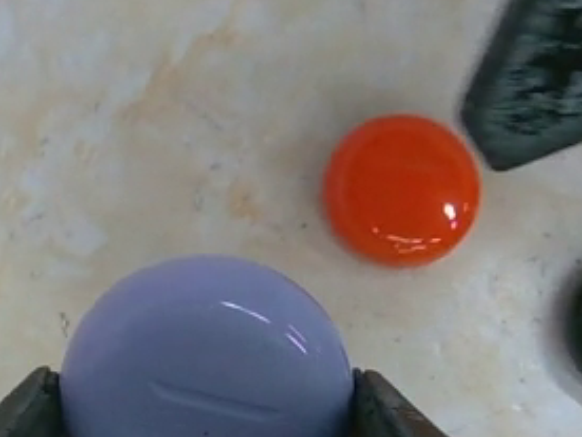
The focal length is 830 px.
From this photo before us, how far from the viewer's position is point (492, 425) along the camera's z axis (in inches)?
10.32

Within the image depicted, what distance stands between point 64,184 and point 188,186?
0.141 ft

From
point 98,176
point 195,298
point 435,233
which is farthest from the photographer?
point 98,176

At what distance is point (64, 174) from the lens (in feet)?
0.916

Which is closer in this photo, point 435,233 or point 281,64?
point 435,233

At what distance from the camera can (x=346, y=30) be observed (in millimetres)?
295

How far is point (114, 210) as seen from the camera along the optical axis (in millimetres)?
277

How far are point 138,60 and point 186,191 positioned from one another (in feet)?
0.167

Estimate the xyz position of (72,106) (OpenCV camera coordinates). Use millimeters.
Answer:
(-76, -39, 286)

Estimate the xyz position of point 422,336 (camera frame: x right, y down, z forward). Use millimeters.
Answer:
(42, 38, 269)

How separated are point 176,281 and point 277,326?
0.056ft

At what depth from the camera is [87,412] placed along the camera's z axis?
125 millimetres

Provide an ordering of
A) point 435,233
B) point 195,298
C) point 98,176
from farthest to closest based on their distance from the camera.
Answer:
1. point 98,176
2. point 435,233
3. point 195,298

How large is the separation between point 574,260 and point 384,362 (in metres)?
0.070

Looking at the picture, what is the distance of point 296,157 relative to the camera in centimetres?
28.3

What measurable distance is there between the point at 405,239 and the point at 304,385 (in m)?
0.136

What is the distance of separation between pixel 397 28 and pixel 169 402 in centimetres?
20.3

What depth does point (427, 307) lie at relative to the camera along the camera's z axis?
0.271m

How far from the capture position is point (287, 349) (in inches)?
4.93

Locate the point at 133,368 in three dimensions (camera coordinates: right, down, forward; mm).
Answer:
(-24, 23, 123)

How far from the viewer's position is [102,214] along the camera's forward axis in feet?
0.906

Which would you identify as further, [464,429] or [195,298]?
[464,429]

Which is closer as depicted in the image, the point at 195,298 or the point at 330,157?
the point at 195,298
